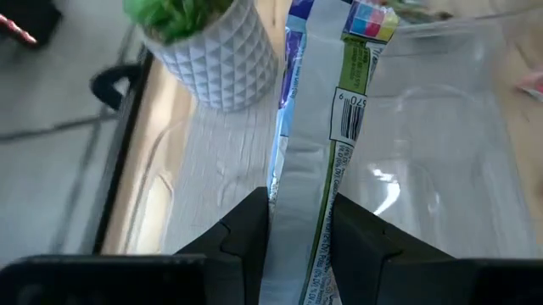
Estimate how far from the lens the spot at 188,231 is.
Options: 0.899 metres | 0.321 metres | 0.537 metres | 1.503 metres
0.321 metres
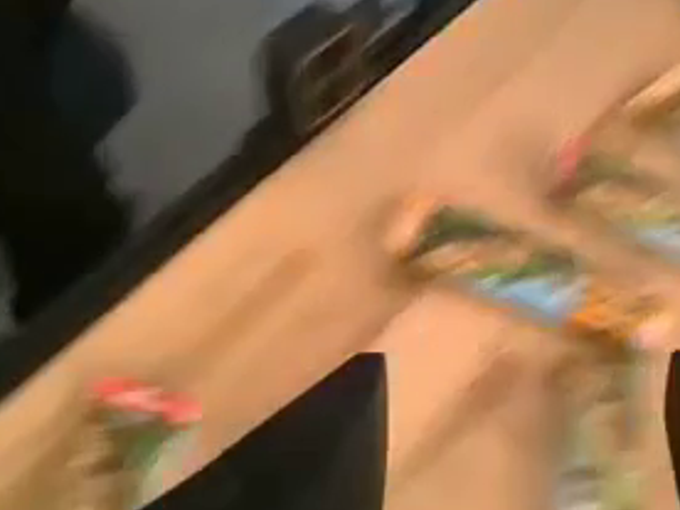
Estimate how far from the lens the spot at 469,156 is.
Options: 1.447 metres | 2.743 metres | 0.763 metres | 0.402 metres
0.402 metres
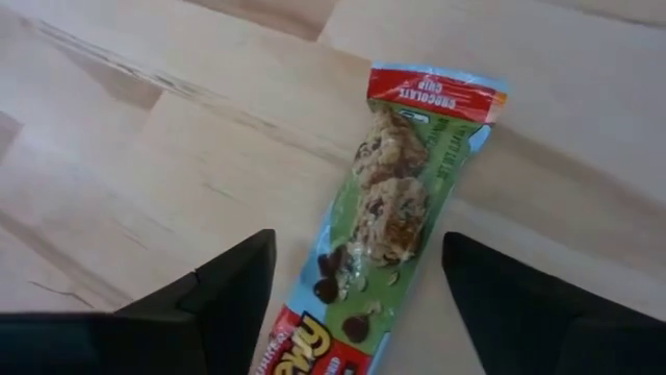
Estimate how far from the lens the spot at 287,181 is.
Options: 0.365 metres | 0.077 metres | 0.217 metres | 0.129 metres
0.129 metres
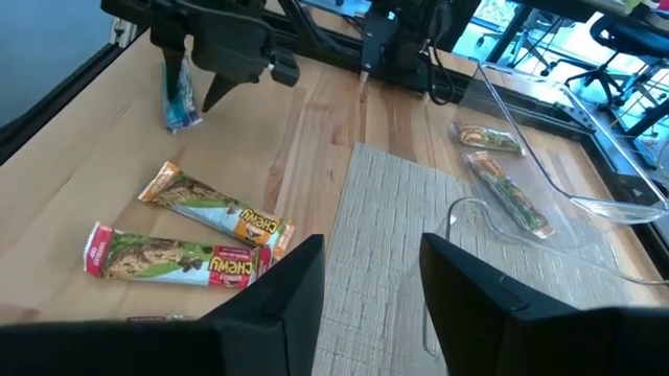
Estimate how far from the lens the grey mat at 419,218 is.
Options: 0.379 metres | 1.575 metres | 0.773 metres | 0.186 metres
0.379 metres
